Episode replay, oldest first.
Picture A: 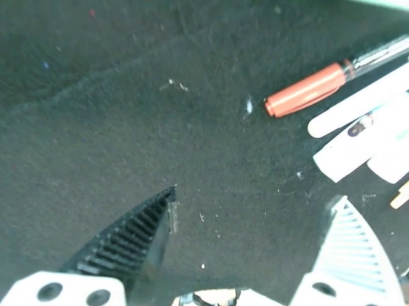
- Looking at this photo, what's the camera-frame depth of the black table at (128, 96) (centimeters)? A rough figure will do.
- About 16 centimeters from the camera.
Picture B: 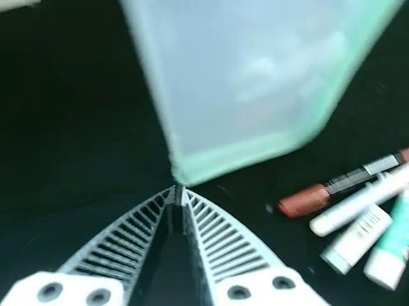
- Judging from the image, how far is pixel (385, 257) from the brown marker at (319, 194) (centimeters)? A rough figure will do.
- I get 7 centimeters.
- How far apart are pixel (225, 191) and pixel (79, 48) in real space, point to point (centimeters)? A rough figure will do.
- The distance is about 26 centimeters.
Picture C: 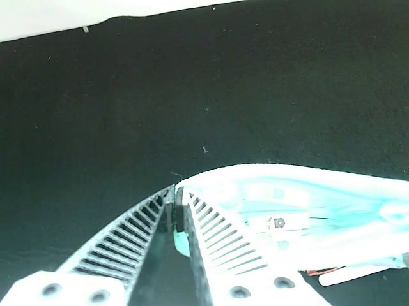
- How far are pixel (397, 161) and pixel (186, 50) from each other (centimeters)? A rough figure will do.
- approx 23 centimeters
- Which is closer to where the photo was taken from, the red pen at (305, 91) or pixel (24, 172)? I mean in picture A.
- The red pen at (305, 91) is the nearer one.
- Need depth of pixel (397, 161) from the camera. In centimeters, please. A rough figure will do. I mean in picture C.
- 28 centimeters or so.
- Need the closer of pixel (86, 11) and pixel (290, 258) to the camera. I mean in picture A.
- Going with pixel (86, 11).
